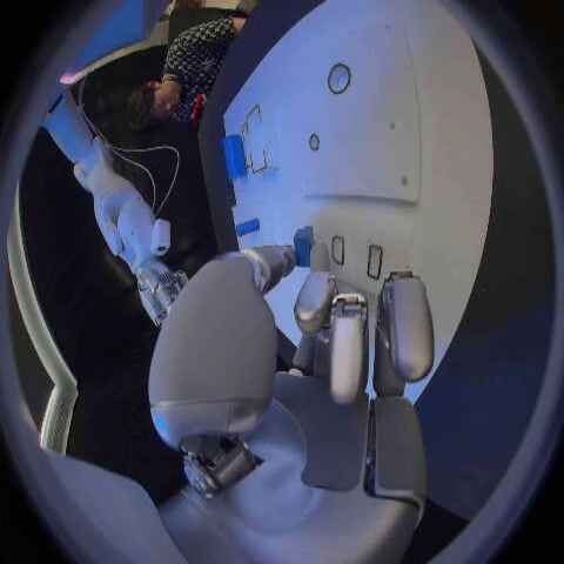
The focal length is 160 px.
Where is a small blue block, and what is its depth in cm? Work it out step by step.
Location: (234, 152)
Edges: (231, 135), (238, 177)
Size in the image = sqrt((238 - 231)^2 + (177 - 135)^2) = 43 px
Physical size: about 6.0 cm
Depth = focal length * physical size / size in the image = 160 * 6.0 / 43 = 22.3 cm
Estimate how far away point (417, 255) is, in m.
0.092
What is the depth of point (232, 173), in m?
0.234
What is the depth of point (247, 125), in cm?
17.8
